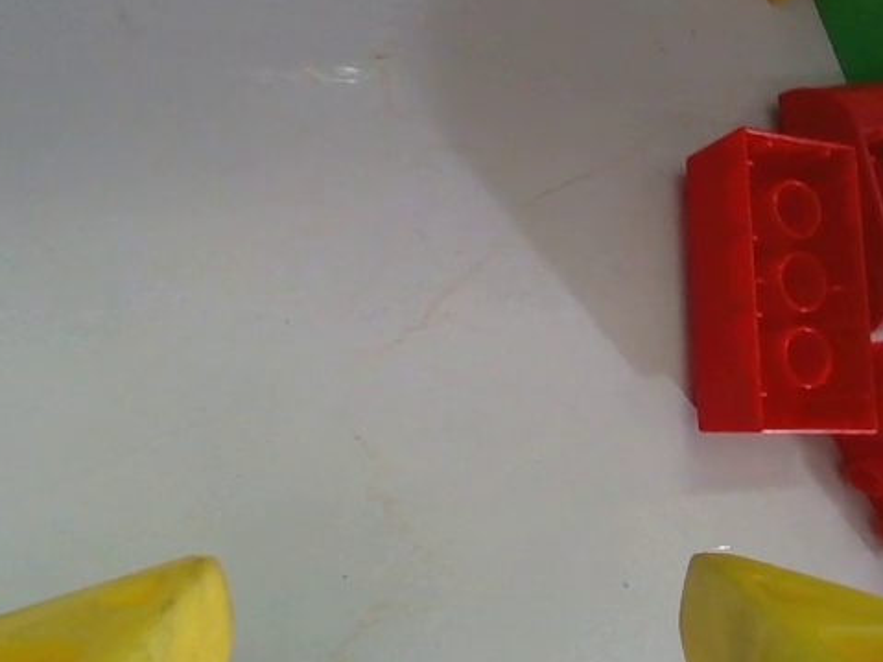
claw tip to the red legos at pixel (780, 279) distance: 10.0 cm
